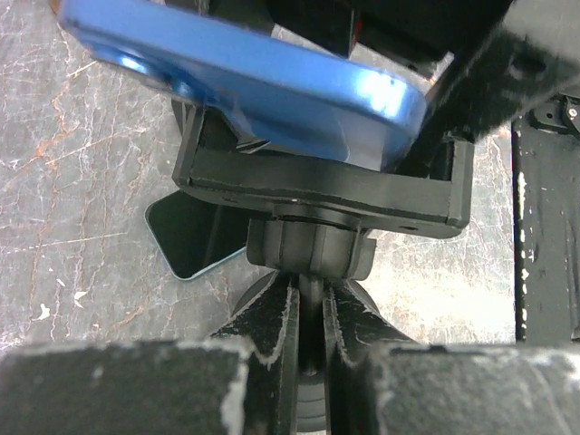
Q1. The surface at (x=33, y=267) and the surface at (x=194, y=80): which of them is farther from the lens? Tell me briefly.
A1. The surface at (x=33, y=267) is deeper.

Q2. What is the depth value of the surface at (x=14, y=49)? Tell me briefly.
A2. About 37.6 cm from the camera.

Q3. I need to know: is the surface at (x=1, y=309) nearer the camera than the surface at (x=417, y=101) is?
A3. No

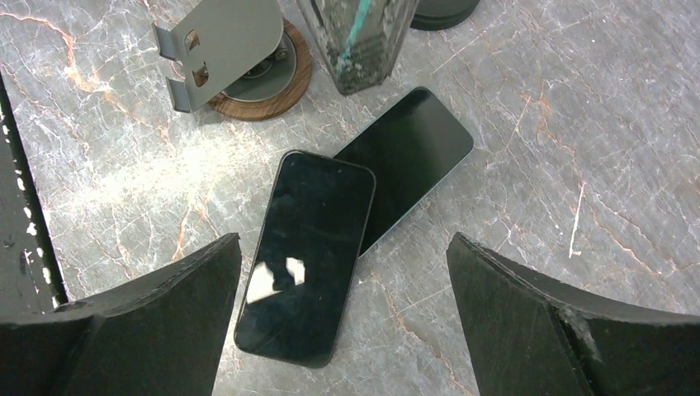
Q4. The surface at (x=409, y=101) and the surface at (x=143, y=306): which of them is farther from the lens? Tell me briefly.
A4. The surface at (x=409, y=101) is deeper.

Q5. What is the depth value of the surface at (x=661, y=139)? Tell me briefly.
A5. About 33.0 cm from the camera.

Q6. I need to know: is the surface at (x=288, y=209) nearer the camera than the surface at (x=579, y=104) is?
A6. Yes

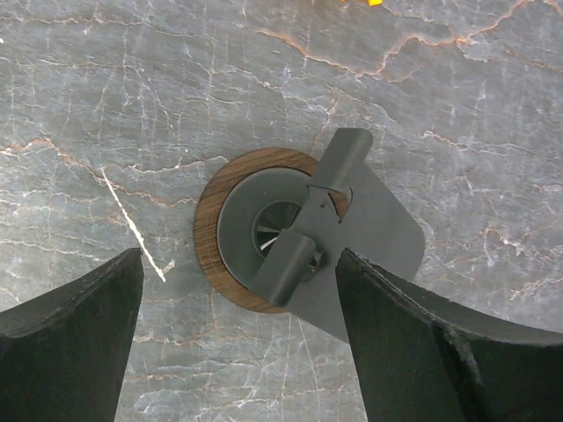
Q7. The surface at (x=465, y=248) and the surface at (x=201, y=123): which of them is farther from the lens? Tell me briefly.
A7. The surface at (x=465, y=248) is deeper.

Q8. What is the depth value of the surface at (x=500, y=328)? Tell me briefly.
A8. About 7.6 cm from the camera.

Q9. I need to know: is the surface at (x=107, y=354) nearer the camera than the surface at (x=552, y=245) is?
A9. Yes

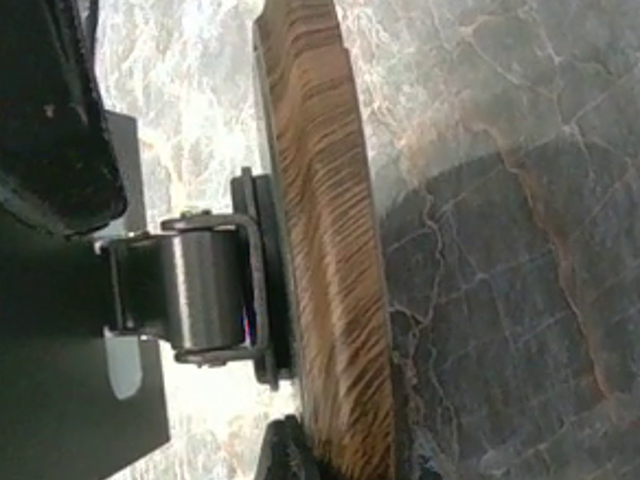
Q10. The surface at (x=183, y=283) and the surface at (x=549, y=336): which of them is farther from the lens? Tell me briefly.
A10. The surface at (x=549, y=336) is deeper.

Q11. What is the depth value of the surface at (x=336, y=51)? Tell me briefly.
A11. About 11.6 cm from the camera.

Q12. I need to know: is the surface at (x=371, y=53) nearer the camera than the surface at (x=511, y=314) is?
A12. No

